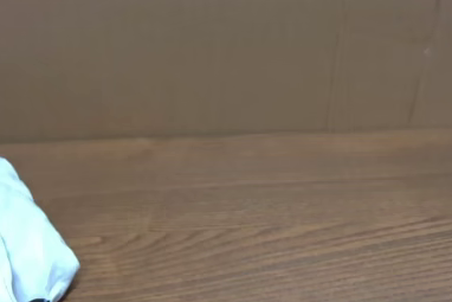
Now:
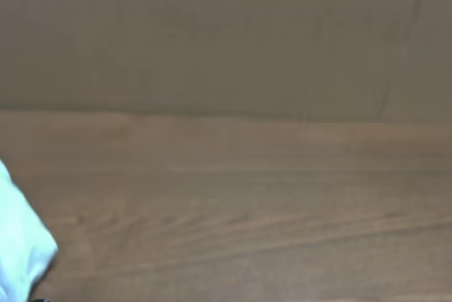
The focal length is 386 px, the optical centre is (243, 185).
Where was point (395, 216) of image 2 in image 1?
[440, 217]
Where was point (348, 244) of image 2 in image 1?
[391, 249]
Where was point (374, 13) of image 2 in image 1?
[393, 16]
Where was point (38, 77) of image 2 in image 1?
[62, 108]
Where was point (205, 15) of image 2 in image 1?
[221, 33]
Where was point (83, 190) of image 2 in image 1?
[106, 210]
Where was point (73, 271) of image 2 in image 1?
[97, 290]
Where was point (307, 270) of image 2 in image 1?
[348, 278]
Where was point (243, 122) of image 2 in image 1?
[266, 138]
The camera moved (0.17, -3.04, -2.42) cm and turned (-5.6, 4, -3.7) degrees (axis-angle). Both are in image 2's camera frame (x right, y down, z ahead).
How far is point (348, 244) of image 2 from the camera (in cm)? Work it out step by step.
In image 1: (391, 249)
Lens distortion: small
With the camera's turn undone = (391, 249) rotated by (5.6, -4, 3.7) degrees = (356, 218)
Disparity in y = 218 - 244 = -26 px
Pixels from centre = 218 - 185 = 33 px
Depth = (focal length * move down - pixels from centre * move ahead) / disparity = (386 * (-3.04) - 33 * (-2.42)) / (-26) = (-1173.44 - (-79.86)) / (-26) = -1093.58 / (-26) = 42.1 cm
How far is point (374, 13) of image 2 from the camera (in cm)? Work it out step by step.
In image 1: (393, 16)
Lens distortion: small
With the camera's turn undone = (393, 16) rotated by (5.6, -4, 3.7) degrees = (381, -16)
Disparity in y = -16 - 13 = -29 px
Pixels from centre = -16 - 185 = -201 px
Depth = (focal length * move down - pixels from centre * move ahead) / disparity = (386 * (-3.04) - (-201) * (-2.42)) / (-29) = (-1173.44 - 486.42) / (-29) = -1659.86 / (-29) = 57.2 cm
